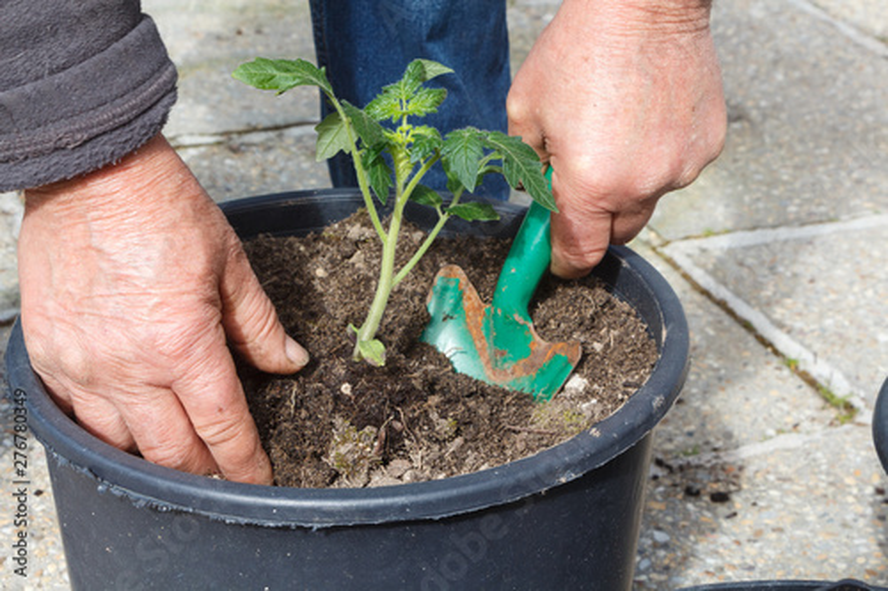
Before I do anything, I need to know how wide the green garden trowel is.

8.5 cm

Pick the nearer of the green garden trowel and the pot rim at pixel (370, 499).

the pot rim

If I'm looking through this camera, how far away is the plant stem at pixel (386, 258)?

77.6 cm

How far is the green garden trowel at pixel (501, 320) from the plant stem at pixel (386, 258)?

10.0 cm

